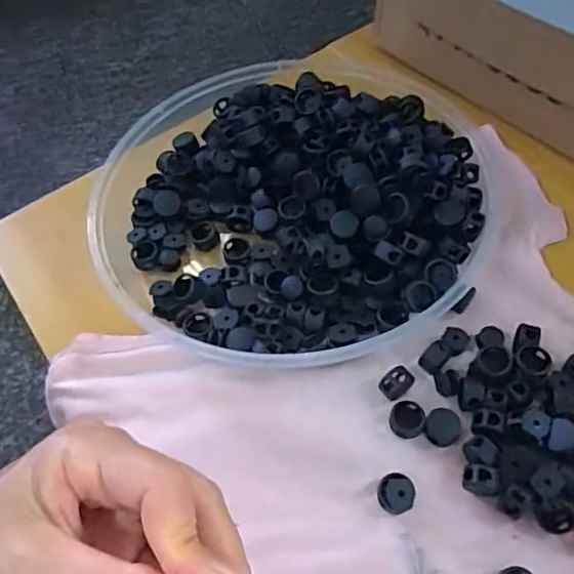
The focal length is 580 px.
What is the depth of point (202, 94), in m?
0.322
